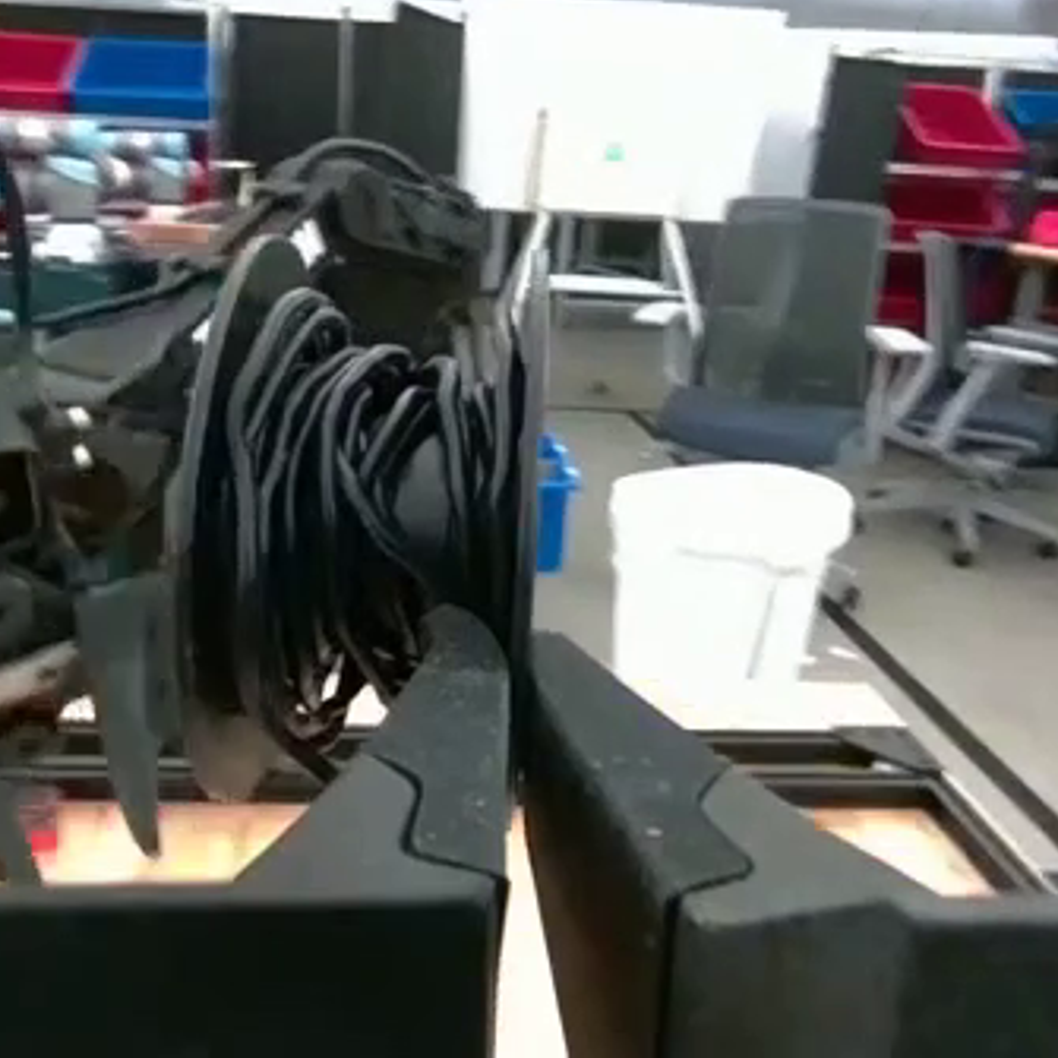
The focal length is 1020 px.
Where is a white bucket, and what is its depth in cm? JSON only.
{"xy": [737, 525], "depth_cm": 179.7}
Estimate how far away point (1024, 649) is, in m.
2.753
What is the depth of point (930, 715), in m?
2.381
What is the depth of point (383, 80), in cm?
379.7
